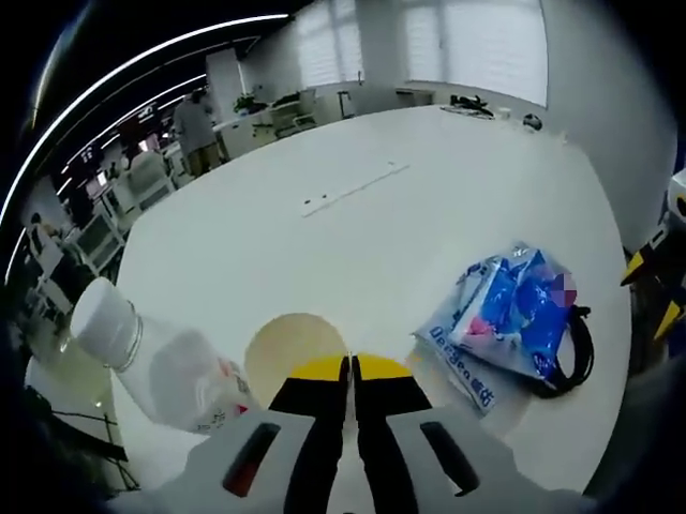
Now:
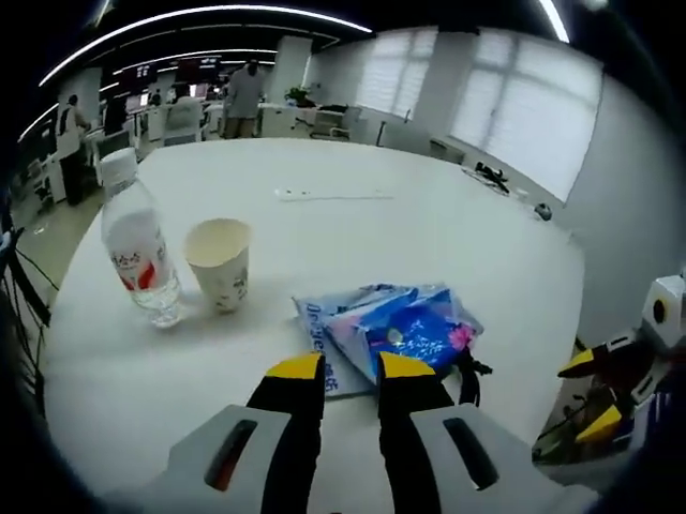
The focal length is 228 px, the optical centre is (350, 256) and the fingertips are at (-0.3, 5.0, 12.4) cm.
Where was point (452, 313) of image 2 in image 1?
[549, 272]
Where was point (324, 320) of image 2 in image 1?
[453, 339]
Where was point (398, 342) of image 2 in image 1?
[525, 322]
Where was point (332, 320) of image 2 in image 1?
[461, 335]
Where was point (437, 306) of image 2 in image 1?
[535, 271]
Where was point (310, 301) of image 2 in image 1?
[429, 327]
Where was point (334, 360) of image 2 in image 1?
[480, 372]
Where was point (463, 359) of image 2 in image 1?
[572, 311]
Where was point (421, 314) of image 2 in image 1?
[532, 287]
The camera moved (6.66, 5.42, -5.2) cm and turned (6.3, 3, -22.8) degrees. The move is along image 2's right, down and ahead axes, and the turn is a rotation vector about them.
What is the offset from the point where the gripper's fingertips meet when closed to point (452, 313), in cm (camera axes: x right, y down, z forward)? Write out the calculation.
Same point in image 1: (549, 272)
Lens distortion: too large to triangulate
Depth by eye ≈ 23.2 cm
Right of the camera ≈ 11.5 cm
Down from the camera ≈ 6.4 cm
From the fingertips = (right, down, depth) - fingertips = (11.5, 6.4, 23.2) - (-0.3, 5.0, 12.4) = (11.8, 1.4, 10.8) cm
Would the fingertips close on that exact spot? no
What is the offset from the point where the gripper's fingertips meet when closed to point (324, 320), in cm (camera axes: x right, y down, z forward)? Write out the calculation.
Same point in image 1: (453, 339)
Lens distortion: too large to triangulate
Depth by eye ≈ 22.2 cm
Right of the camera ≈ -2.6 cm
Down from the camera ≈ 6.5 cm
From the fingertips = (right, down, depth) - fingertips = (-2.6, 6.5, 22.2) - (-0.3, 5.0, 12.4) = (-2.3, 1.5, 9.8) cm
Would the fingertips close on that exact spot? no
